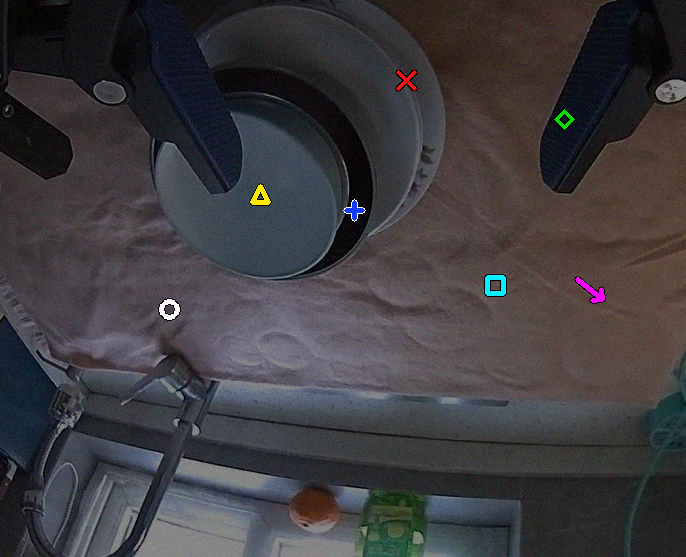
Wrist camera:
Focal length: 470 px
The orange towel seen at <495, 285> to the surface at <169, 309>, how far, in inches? Roughly 14.1in
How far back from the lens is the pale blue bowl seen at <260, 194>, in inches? Roughly 10.0in
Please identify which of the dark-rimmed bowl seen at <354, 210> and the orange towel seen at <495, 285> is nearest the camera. The dark-rimmed bowl
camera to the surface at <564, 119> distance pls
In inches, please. Roughly 4.0in
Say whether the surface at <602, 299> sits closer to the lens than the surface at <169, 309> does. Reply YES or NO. YES
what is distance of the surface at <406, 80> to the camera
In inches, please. Roughly 10.2in
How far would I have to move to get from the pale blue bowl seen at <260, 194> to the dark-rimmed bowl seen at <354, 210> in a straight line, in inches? Roughly 2.1in
